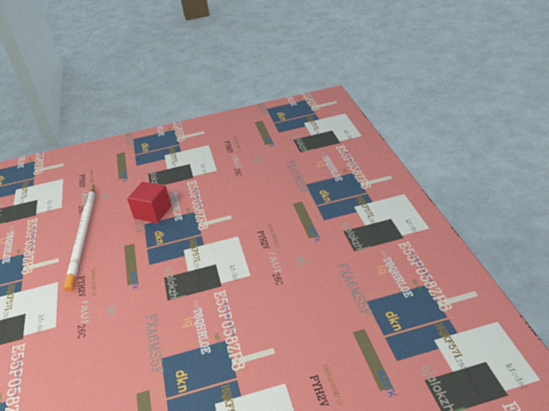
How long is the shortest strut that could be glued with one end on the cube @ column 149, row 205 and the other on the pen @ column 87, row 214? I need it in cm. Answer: 4 cm
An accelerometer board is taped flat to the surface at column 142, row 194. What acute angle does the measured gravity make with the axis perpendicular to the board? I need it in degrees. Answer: 0°
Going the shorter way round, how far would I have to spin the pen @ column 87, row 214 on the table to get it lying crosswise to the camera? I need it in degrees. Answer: 85°
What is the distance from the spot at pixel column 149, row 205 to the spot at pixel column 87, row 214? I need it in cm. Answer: 7 cm
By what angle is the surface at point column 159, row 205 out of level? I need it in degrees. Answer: 90°
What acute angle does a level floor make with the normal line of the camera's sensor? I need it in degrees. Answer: 39°
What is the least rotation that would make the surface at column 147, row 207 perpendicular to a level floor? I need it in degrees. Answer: 0°
